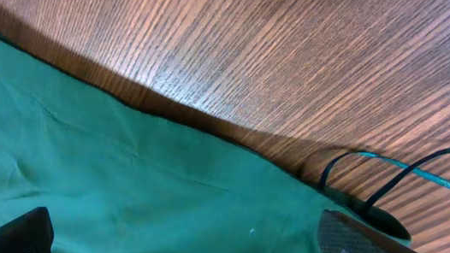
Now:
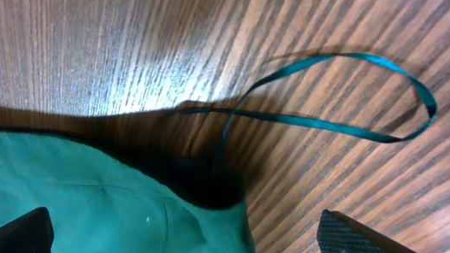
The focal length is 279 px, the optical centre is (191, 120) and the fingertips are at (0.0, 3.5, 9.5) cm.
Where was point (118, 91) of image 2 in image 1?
[301, 118]
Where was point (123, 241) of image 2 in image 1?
[208, 244]
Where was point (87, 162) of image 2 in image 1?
[234, 168]
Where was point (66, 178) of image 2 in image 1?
[194, 174]
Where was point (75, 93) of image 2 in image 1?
[255, 106]
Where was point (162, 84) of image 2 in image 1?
[347, 125]
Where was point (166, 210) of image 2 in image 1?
[284, 227]
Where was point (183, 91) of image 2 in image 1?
[362, 136]
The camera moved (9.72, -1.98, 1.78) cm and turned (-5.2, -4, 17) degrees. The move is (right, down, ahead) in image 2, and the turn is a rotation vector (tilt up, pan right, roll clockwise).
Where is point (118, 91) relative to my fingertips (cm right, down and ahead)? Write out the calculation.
In image 1: (301, 118)
Lens distortion: small
Without the rotation = (301, 118) rotated by (5.2, 4, -17) degrees = (316, 56)
Shift in x = 316 - 118 = 198 px
Pixels from centre = 316 - 191 = 125 px
Depth = (focal length · move right - pixels from centre · move ahead) / shift = (279 · 9.72 - 125 · 1.78) / 198 = (2711.88 - 222.5) / 198 = 2489.38 / 198 = 12.6 cm
Right of the camera = (x - centre x) · depth / focal length = (118 - 191) · 12.6 / 279 = -3.3 cm
Down from the camera = (y - centre y) · depth / focal length = (91 - 120) · 12.6 / 279 = -1.3 cm
Offset = (right, down, depth) - fingertips = (-3.3, -1.3, 12.6) - (0.0, 3.5, 9.5) = (-3.3, -4.8, 3.1) cm
Would closing now pinch that exact spot? no
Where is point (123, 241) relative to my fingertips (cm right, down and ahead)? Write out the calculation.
In image 1: (208, 244)
Lens distortion: small
Without the rotation = (208, 244) rotated by (5.2, 4, -17) degrees = (258, 203)
Shift in x = 258 - 123 = 135 px
Pixels from centre = 258 - 191 = 67 px
Depth = (focal length · move right - pixels from centre · move ahead) / shift = (279 · 9.72 - 67 · 1.78) / 135 = (2711.88 - 119.26) / 135 = 2592.62 / 135 = 19.2 cm
Right of the camera = (x - centre x) · depth / focal length = (123 - 191) · 19.2 / 279 = -4.7 cm
Down from the camera = (y - centre y) · depth / focal length = (241 - 120) · 19.2 / 279 = 8.3 cm
Offset = (right, down, depth) - fingertips = (-4.7, 8.3, 19.2) - (0.0, 3.5, 9.5) = (-4.7, 4.8, 9.7) cm
Would closing now pinch that exact spot? no
